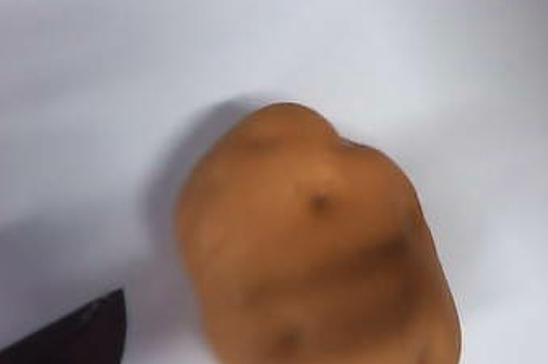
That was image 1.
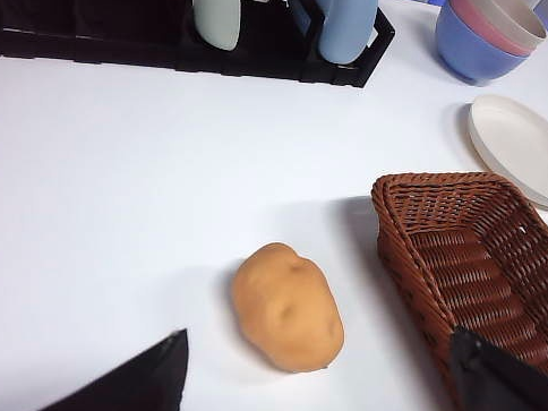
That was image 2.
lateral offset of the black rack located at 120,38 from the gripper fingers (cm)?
left by 18.3
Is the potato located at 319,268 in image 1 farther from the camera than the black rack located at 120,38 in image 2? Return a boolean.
false
